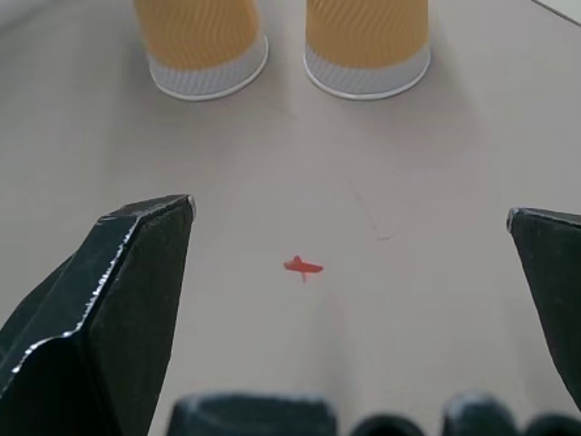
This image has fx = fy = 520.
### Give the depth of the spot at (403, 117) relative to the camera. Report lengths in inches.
About 10.3 inches

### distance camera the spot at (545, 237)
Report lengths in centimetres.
About 8.9 centimetres

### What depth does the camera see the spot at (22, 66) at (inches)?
About 12.2 inches

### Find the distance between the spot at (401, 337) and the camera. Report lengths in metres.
About 0.198 metres

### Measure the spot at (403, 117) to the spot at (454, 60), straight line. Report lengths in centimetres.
About 5.3 centimetres

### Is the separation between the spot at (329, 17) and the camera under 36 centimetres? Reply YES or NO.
YES

